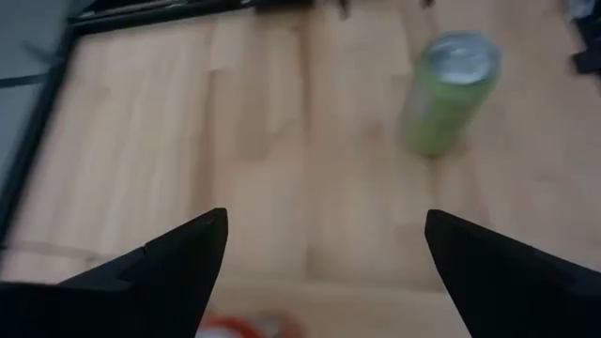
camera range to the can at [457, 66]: 0.243 m
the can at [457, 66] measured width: 0.062 m
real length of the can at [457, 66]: 0.128 m
